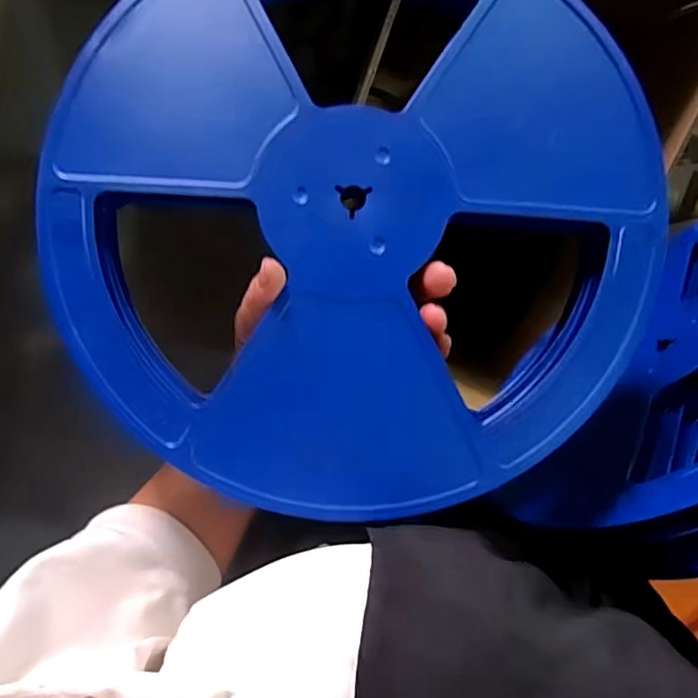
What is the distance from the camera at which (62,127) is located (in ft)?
1.018

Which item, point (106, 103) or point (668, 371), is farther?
point (668, 371)

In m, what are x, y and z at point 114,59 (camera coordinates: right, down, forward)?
(-0.128, -0.157, 0.319)

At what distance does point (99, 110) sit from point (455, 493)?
28.1 centimetres

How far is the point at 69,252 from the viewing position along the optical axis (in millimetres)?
298

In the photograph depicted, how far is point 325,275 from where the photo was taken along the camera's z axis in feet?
0.981

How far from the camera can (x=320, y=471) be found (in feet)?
1.016

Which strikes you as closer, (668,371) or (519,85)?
(519,85)

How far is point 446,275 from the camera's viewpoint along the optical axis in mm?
296

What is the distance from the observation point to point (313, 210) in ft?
0.992

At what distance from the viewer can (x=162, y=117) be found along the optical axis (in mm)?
333

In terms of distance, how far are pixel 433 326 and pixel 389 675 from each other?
16.5 centimetres

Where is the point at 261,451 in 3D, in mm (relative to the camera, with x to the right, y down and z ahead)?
(-47, 55, 303)

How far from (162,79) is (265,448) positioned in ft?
0.702

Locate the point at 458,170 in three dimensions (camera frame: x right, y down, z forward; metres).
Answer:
(0.056, -0.092, 0.308)

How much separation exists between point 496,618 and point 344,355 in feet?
0.472

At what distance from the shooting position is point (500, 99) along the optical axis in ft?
1.043

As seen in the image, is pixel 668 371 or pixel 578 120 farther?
pixel 668 371

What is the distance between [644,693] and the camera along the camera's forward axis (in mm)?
225

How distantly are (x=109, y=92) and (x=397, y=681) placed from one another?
32.0 cm

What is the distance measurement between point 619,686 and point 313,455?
0.169 meters
